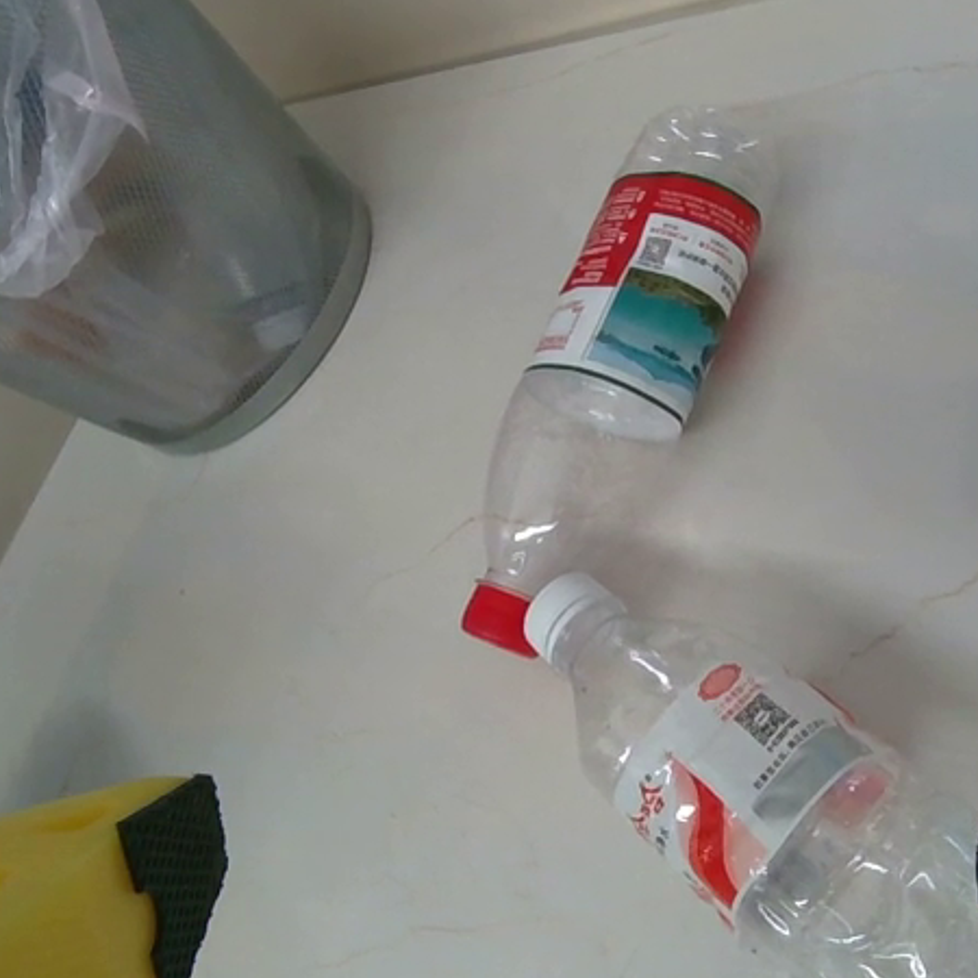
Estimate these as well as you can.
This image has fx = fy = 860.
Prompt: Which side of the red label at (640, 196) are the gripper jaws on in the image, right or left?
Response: Left

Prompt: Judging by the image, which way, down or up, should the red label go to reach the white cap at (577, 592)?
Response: Down

